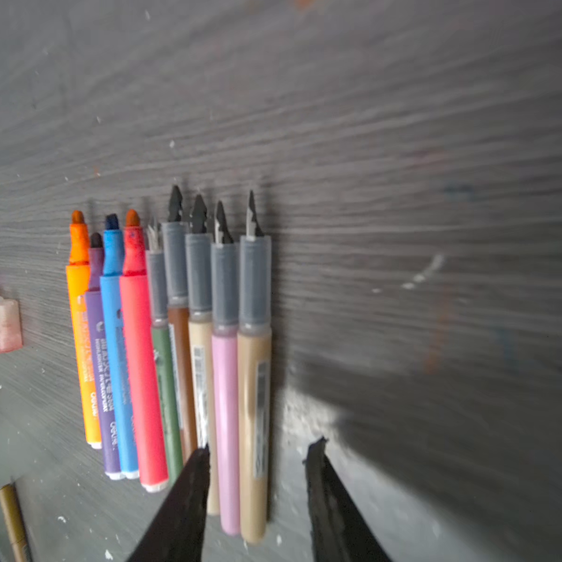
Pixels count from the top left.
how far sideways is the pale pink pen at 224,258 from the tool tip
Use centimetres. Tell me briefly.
Just about 1.1 cm to the left.
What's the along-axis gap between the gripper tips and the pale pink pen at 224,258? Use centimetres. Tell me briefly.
Roughly 3.8 cm ahead of the tips.
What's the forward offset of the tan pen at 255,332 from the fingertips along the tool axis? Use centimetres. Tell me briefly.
About 2.5 cm.
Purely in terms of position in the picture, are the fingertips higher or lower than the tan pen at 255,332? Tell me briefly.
The fingertips are lower in the picture.
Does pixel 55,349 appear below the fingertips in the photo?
No.
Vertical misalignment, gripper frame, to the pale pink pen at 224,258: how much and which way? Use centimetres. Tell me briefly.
Shift 4.6 cm up to line up.
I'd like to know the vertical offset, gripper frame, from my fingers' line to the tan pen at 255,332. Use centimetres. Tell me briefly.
2.7 cm up in the tool frame.
